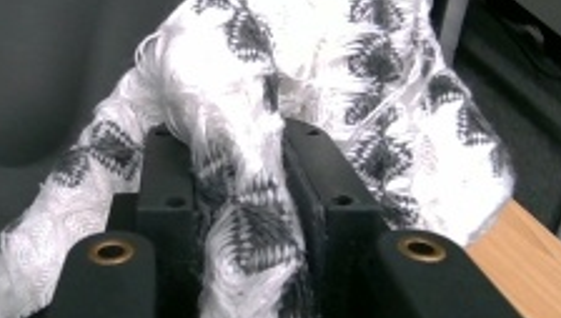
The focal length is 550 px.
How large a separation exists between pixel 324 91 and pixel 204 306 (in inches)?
1.94

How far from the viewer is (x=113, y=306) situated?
5.9 centimetres

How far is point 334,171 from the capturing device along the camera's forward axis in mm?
86

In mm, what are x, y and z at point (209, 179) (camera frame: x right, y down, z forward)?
(-12, 3, 87)

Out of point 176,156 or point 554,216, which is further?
point 554,216

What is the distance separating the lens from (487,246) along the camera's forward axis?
0.364m

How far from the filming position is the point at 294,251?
0.080 metres

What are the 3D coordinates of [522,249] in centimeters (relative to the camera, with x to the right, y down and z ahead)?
(15.0, 5.6, 38.0)

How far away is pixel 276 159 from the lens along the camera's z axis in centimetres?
9.0

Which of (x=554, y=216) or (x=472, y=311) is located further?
(x=554, y=216)

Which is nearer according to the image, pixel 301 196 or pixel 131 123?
pixel 301 196

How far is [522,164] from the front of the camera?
155.9cm

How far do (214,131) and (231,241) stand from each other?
0.060 ft

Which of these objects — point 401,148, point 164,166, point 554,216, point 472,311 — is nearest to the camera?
point 472,311

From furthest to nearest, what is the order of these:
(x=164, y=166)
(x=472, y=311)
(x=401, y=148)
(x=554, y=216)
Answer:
(x=554, y=216)
(x=401, y=148)
(x=164, y=166)
(x=472, y=311)

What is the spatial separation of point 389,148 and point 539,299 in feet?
0.986

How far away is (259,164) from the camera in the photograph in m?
0.086

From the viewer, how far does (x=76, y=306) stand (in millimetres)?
58

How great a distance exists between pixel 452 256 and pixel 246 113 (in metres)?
0.037

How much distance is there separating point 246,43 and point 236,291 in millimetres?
43

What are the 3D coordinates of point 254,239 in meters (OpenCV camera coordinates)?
(-0.004, 0.011, 0.080)

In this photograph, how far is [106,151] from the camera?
0.102 metres
